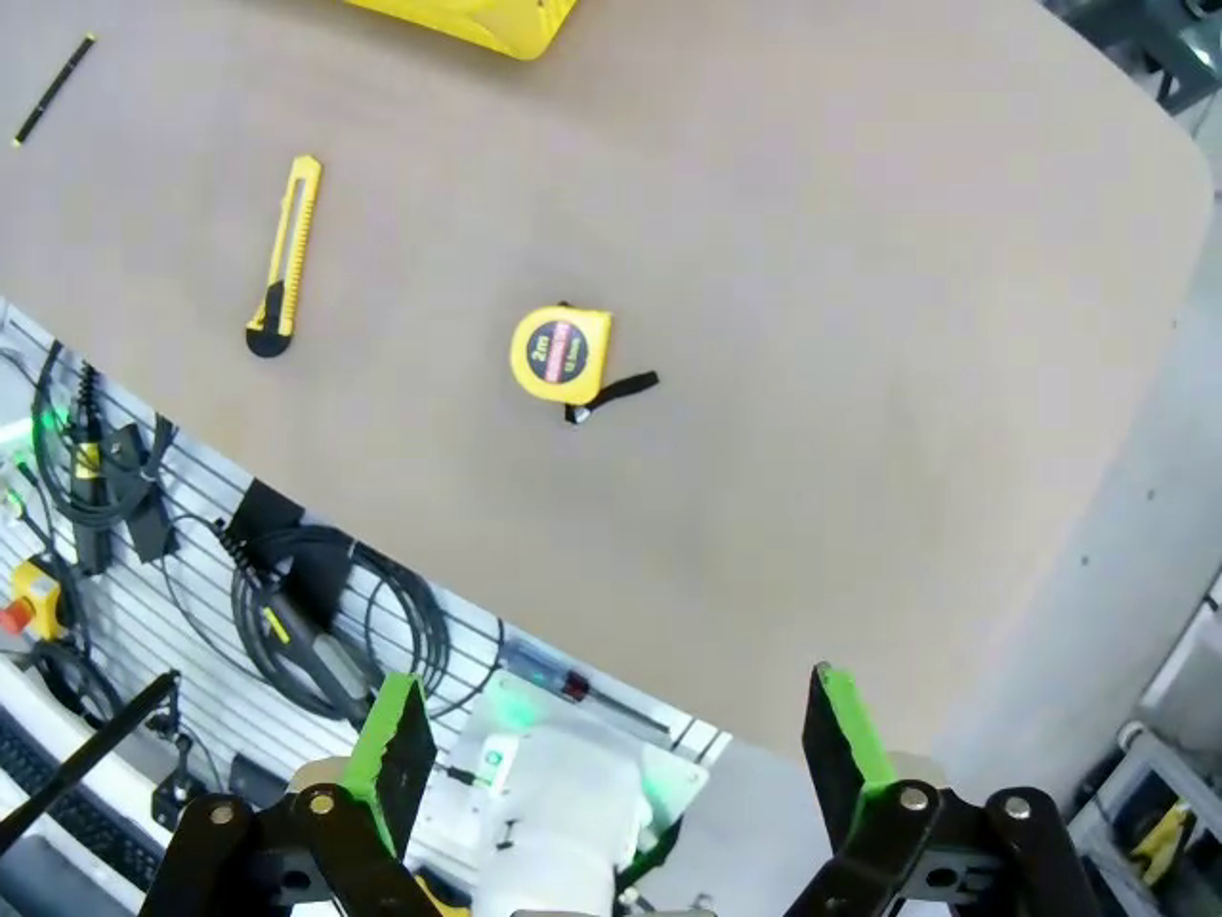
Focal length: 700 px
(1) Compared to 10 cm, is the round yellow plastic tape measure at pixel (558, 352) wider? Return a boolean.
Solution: false
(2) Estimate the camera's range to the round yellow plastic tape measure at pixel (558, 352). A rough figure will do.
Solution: 17 in, roughly.
